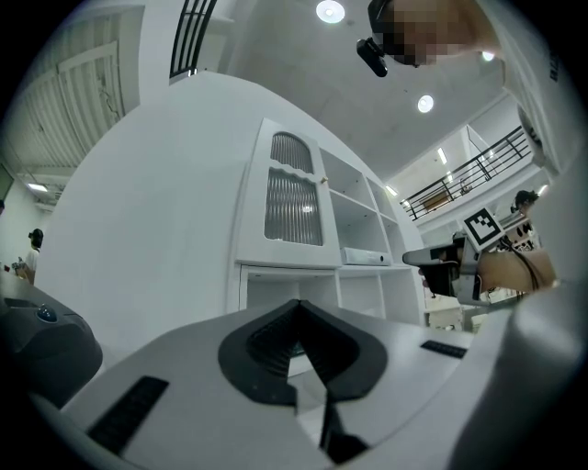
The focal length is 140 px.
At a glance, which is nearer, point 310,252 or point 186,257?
point 310,252

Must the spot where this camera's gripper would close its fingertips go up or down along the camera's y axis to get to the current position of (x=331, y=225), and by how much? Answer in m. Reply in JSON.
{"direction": "up", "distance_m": 0.081}

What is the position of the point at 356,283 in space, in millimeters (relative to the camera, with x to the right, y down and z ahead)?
(371, 306, 793)

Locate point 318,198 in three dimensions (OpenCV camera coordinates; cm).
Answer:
(7.9, -12.2, 47.2)

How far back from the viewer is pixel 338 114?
356.2 cm

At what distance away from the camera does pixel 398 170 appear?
4605 millimetres

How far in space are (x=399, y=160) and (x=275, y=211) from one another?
6386mm

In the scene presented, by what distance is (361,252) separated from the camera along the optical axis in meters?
0.50

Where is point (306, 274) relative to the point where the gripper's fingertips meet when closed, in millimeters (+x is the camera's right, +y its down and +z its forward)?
(20, 53, 249)

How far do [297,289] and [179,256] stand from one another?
0.49 m

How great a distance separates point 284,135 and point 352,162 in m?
1.33

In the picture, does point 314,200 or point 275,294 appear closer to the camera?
point 314,200

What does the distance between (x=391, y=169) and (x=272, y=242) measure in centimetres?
652.4

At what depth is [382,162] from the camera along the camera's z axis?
4.68m

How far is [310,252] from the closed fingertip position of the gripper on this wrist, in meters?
0.26

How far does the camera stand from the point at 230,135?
74.0 cm

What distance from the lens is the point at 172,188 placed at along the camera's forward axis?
47.1 cm

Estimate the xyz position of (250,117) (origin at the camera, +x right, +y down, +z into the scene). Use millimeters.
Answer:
(-372, -952, 915)

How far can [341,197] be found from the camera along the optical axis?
596mm

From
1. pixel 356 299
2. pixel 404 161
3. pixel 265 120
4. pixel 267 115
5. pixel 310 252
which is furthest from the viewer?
pixel 404 161

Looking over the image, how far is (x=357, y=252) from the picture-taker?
1.617ft

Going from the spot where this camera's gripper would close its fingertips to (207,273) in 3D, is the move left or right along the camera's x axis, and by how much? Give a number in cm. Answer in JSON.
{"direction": "left", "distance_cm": 33.1}

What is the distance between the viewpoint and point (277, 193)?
0.40 m

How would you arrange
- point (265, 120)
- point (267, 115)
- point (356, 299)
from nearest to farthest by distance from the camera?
point (265, 120)
point (356, 299)
point (267, 115)

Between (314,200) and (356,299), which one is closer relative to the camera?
(314,200)

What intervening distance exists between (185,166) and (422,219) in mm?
5246

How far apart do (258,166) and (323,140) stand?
1361 millimetres
